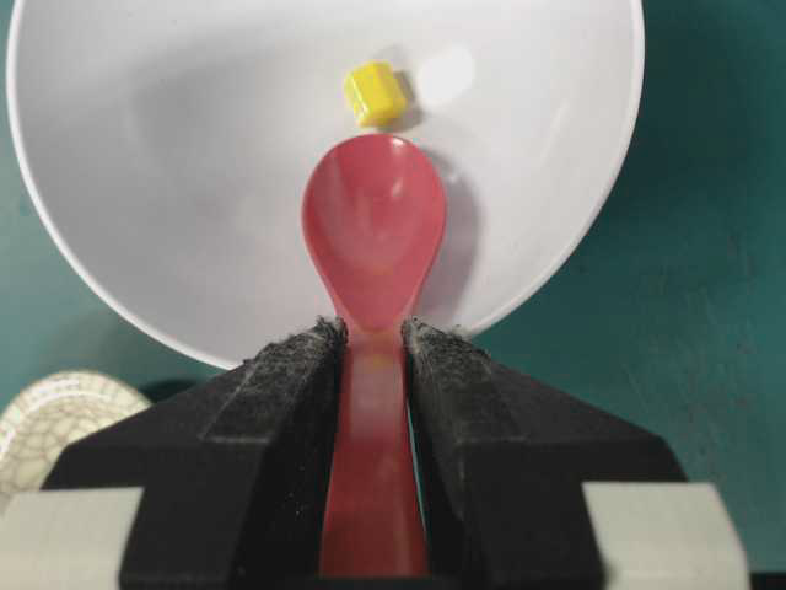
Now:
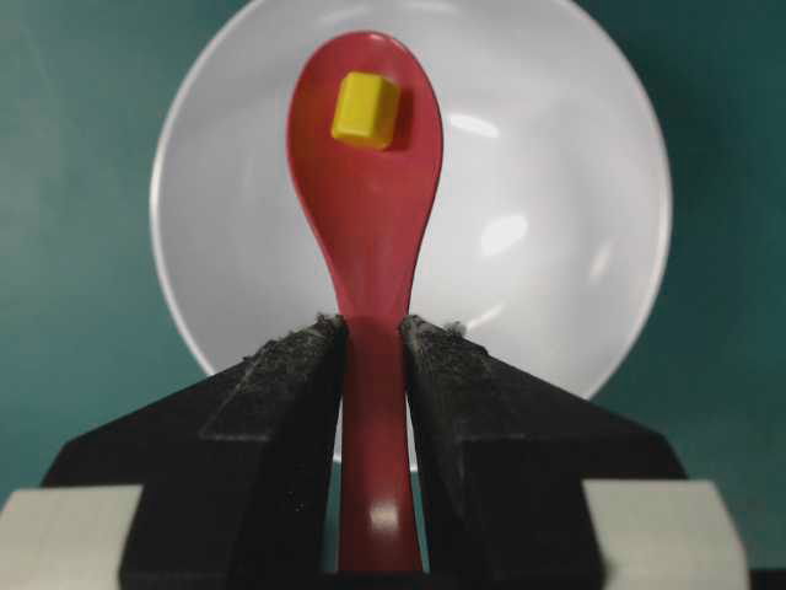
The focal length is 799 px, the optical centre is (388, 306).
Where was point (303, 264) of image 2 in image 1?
[215, 95]
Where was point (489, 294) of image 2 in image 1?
[431, 120]
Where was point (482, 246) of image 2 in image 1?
[420, 65]
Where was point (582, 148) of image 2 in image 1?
out of view
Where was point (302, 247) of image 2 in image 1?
[213, 74]
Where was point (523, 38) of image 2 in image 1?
out of view
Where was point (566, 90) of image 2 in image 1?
out of view
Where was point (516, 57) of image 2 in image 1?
out of view
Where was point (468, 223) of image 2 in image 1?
[404, 39]
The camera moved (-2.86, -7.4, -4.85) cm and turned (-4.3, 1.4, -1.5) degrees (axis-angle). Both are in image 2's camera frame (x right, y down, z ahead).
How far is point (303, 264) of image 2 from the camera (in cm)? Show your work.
Match in image 1: (215, 95)
Lens distortion: small
With the camera's turn undone = (215, 95) rotated by (4.3, -1.4, 1.5) degrees = (197, 23)
Shift in y = 23 - 264 = -241 px
Pixels from centre = 23 - 306 = -283 px
Depth = (focal length · move down - pixels from centre · move ahead) / shift = (799 · (-7.4) - (-283) · (-4.85)) / (-241) = (-5912.6 - 1372.55) / (-241) = -7285.15 / (-241) = 30.2 cm
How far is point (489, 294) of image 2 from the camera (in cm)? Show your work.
Match in image 1: (431, 120)
Lens distortion: small
With the camera's turn undone = (431, 120) rotated by (4.3, -1.4, 1.5) degrees = (418, 57)
Shift in y = 57 - 294 = -237 px
Pixels from centre = 57 - 306 = -249 px
Depth = (focal length · move down - pixels from centre · move ahead) / shift = (799 · (-7.4) - (-249) · (-4.85)) / (-237) = (-5912.6 - 1207.65) / (-237) = -7120.25 / (-237) = 30.0 cm
